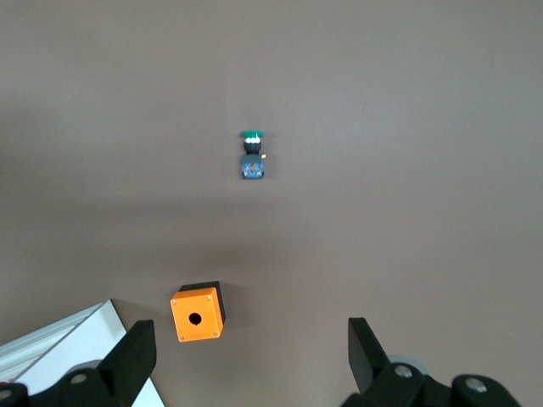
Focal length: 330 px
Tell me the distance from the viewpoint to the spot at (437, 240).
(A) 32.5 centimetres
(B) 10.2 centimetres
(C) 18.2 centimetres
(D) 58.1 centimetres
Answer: (D) 58.1 centimetres
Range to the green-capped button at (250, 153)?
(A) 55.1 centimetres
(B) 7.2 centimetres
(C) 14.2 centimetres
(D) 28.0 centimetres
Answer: (A) 55.1 centimetres
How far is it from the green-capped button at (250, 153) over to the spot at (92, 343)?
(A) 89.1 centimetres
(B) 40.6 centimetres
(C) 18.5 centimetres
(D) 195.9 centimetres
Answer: (B) 40.6 centimetres
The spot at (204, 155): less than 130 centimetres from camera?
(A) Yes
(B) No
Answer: (A) Yes
